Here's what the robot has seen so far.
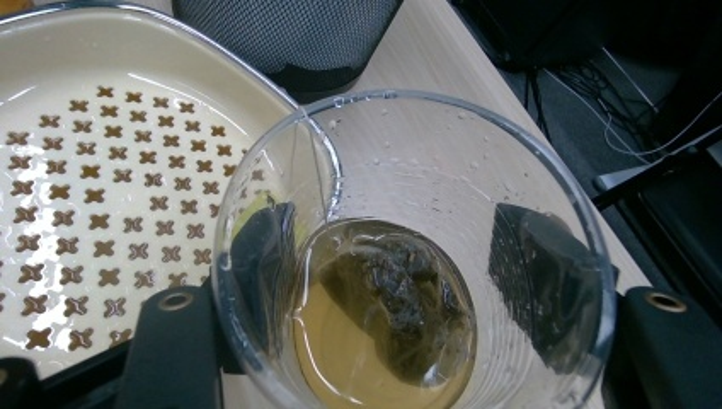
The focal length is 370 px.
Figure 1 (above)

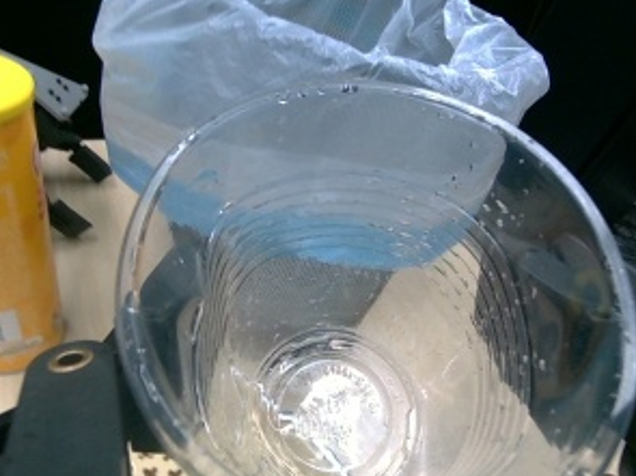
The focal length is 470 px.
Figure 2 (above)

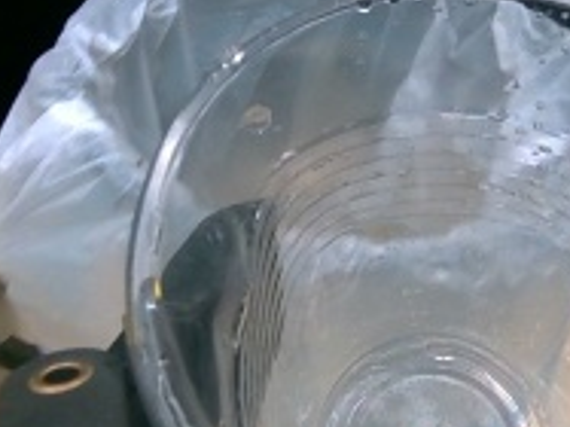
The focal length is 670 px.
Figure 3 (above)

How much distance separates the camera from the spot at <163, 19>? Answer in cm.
The range from the camera to the spot at <163, 19> is 31.5 centimeters.
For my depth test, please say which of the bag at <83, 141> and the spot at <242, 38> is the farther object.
When the bag at <83, 141> and the spot at <242, 38> are compared by camera distance, the farther is the spot at <242, 38>.
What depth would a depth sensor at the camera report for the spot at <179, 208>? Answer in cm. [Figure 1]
The picture puts the spot at <179, 208> at a depth of 15.1 centimeters.
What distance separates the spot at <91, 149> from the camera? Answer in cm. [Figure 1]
The spot at <91, 149> lies at roughly 15.0 centimeters from the camera.
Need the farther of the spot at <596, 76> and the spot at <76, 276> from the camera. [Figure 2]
Seen from the camera, of the spot at <596, 76> and the spot at <76, 276> the further one is the spot at <596, 76>.
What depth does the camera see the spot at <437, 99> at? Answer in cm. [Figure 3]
In camera coordinates, the spot at <437, 99> has a depth of 13.5 centimeters.
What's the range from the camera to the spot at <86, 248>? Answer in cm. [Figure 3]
The picture puts the spot at <86, 248> at a depth of 23.0 centimeters.
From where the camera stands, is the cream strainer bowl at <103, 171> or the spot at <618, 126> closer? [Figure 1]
The nearer to the camera, of the cream strainer bowl at <103, 171> and the spot at <618, 126>, is the cream strainer bowl at <103, 171>.
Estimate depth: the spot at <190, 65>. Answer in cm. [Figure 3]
The depth of the spot at <190, 65> is 34.6 centimeters.
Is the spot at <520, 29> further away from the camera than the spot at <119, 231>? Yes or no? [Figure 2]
Yes.
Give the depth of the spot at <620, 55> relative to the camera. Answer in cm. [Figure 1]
The depth of the spot at <620, 55> is 194.3 centimeters.
